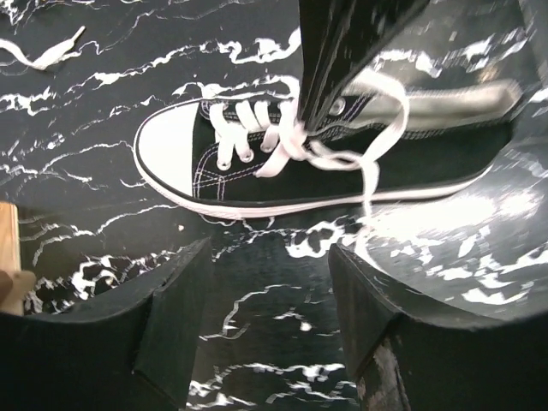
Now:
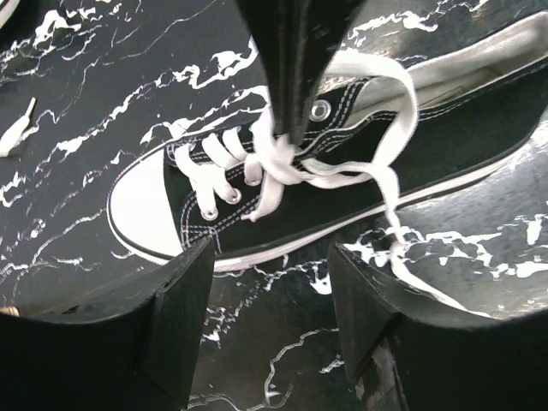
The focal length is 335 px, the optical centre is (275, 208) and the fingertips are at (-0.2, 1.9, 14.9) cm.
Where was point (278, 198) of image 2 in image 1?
[282, 167]
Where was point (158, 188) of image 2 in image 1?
[186, 133]
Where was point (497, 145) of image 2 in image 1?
[456, 172]
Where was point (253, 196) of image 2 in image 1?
[263, 160]
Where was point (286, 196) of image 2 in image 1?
[288, 168]
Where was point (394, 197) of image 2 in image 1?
[371, 191]
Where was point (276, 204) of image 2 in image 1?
[279, 171]
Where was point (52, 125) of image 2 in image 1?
[94, 55]
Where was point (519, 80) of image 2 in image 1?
[481, 128]
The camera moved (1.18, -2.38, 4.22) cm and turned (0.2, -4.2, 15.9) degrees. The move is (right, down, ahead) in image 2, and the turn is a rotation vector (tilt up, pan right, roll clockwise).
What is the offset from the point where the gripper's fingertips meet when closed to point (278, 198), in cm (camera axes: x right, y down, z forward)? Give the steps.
Match in image 1: (282, 167)
Lens distortion: small
Corrected for the turn = (282, 167) rotated by (-0.2, 4.2, -15.9) degrees = (295, 164)
Shift in y = 164 - 198 = -34 px
Pixels from centre = 164 - 208 = -44 px
Depth = (focal length * move down - pixels from centre * move ahead) / shift = (335 * (-2.38) - (-44) * 4.22) / (-34) = (-797.3 - (-185.68)) / (-34) = -611.62 / (-34) = 18.0 cm
Right of the camera = (x - centre x) * depth / focal length = (278 - 275) * 18.0 / 335 = 0.2 cm
Down from the camera = (y - centre y) * depth / focal length = (198 - 208) * 18.0 / 335 = -0.5 cm
From the fingertips = (right, down, depth) - fingertips = (0.2, -0.5, 18.0) - (-0.2, 1.9, 14.9) = (0.4, -2.4, 3.1) cm
Between the fingers? no
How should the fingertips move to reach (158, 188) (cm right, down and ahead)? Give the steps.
Match in image 1: (186, 133)
Lens distortion: small
Corrected for the turn = (186, 133) rotated by (-0.2, 4.2, -15.9) degrees = (195, 159)
Shift in x = 195 - 158 = 37 px
Pixels from centre = 195 - 275 = -80 px
Depth = (focal length * move right - pixels from centre * move ahead) / shift = (335 * 1.18 - (-80) * 4.22) / 37 = (395.3 - (-337.6)) / 37 = 732.9 / 37 = 19.8 cm
Right of the camera = (x - centre x) * depth / focal length = (158 - 275) * 19.8 / 335 = -6.9 cm
Down from the camera = (y - centre y) * depth / focal length = (188 - 208) * 19.8 / 335 = -1.2 cm
From the fingertips = (right, down, depth) - fingertips = (-6.9, -1.2, 19.8) - (-0.2, 1.9, 14.9) = (-6.7, -3.1, 4.9) cm
Between the fingers? no
